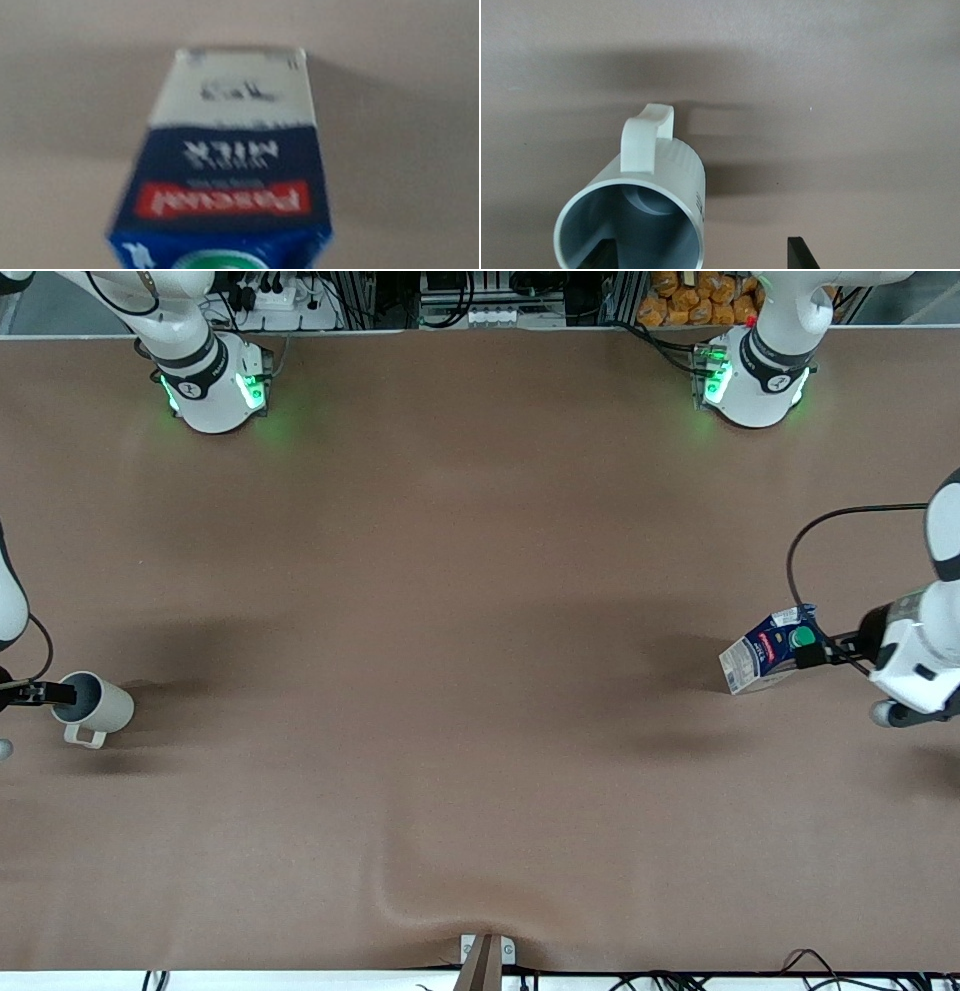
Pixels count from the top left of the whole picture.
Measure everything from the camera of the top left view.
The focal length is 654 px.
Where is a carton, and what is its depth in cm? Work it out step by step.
Position in the image: (227, 248)
Endpoints: (110, 242), (328, 242)
Apparent size = 328 − 110 = 218 px
Real size ≈ 6.9 cm
Depth = focal length × real size / apparent size = 654 × 6.9 / 218 = 20.7 cm
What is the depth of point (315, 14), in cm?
37.2
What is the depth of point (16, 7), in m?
0.368
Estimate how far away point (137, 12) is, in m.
0.370
